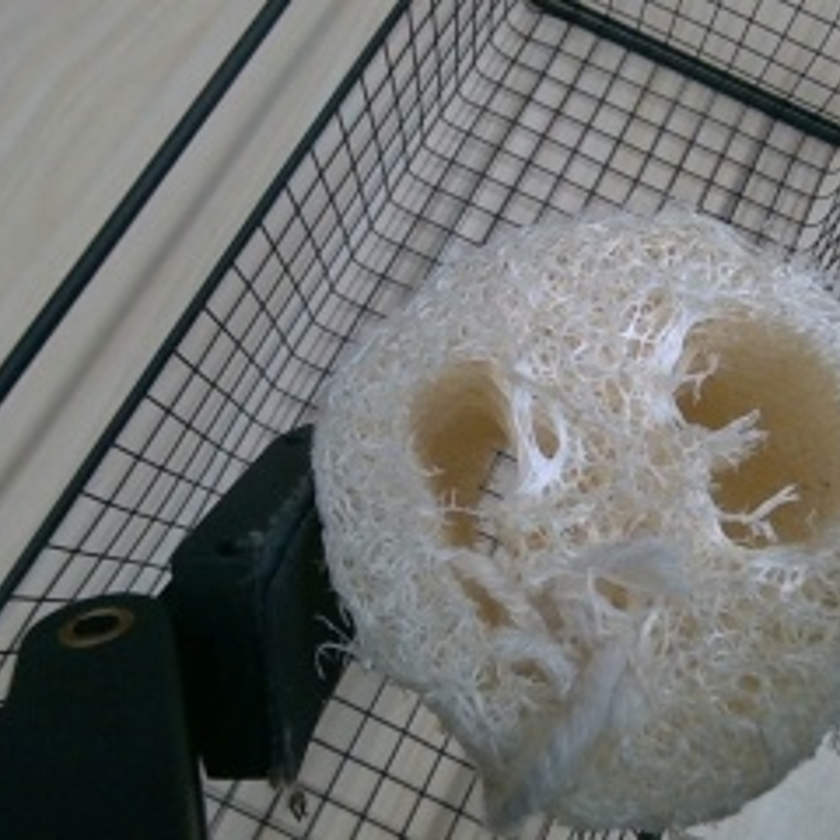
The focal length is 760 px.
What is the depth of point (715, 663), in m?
0.056
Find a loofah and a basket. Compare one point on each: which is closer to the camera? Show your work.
Loofah: at (624, 477), depth ~ 6.2 cm
Basket: at (516, 113), depth ~ 29.4 cm
Depths: 6.2 < 29.4
Closer to the camera: loofah
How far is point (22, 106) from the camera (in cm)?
27.6
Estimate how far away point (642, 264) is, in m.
0.068
